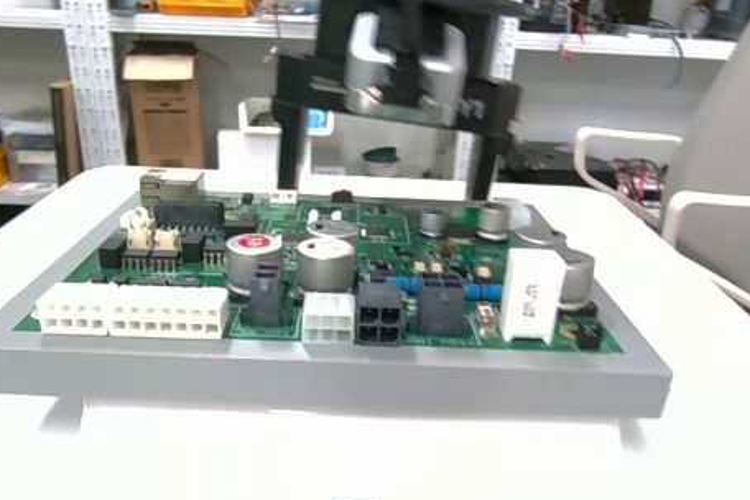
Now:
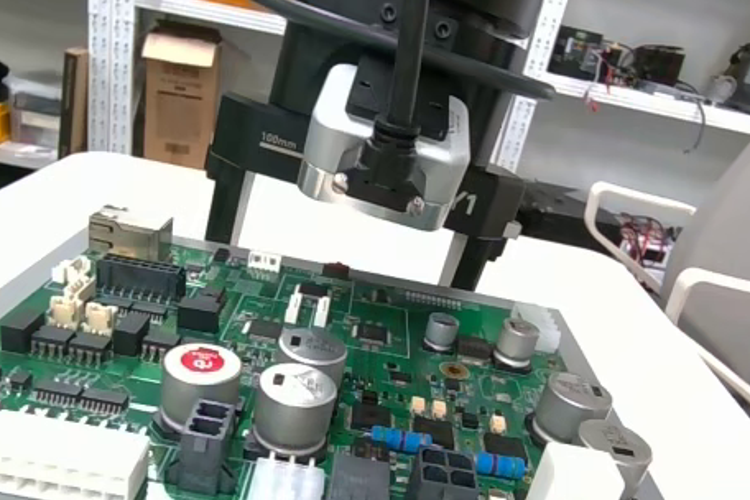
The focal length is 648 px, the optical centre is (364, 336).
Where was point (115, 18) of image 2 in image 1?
[93, 47]
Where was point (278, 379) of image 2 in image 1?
[311, 245]
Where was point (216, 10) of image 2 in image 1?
[188, 23]
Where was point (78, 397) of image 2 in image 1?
[166, 284]
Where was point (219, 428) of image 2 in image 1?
[275, 275]
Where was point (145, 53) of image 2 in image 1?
[126, 76]
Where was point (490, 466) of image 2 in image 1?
[478, 292]
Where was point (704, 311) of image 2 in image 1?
[699, 232]
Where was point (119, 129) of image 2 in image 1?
[112, 153]
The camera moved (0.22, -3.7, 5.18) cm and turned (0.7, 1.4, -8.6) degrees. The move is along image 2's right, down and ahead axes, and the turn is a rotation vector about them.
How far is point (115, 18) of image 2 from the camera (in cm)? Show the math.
In image 1: (93, 47)
Lens distortion: small
Corrected for the turn = (93, 47) rotated by (-0.7, -1.4, 8.6) degrees = (122, 15)
Parallax in x = 122 − 115 = 7 px, too small to triangulate
Estimated depth ≈ 207.1 cm
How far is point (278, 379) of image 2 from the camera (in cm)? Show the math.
In image 1: (311, 245)
Lens distortion: small
Corrected for the turn = (311, 245) rotated by (-0.7, -1.4, 8.6) degrees = (309, 245)
Parallax in y = 245 − 379 = -134 px
Pixels from centre = 245 − 336 = -91 px
Depth = (focal length × move down − pixels from centre × move ahead) / parallax = (648 × (-3.7) − (-91) × 5.18) / (-134) = (-2397.6 − (-471.38)) / (-134) = -1926.22 / (-134) = 14.4 cm
